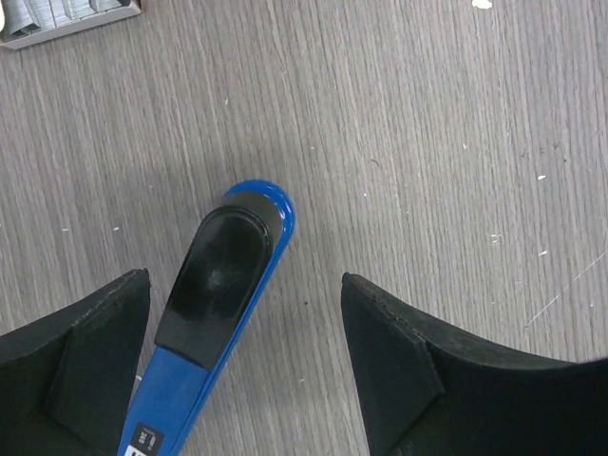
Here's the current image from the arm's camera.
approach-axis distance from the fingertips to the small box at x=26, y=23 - 0.108 m
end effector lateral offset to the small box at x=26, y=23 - left by 0.100 m
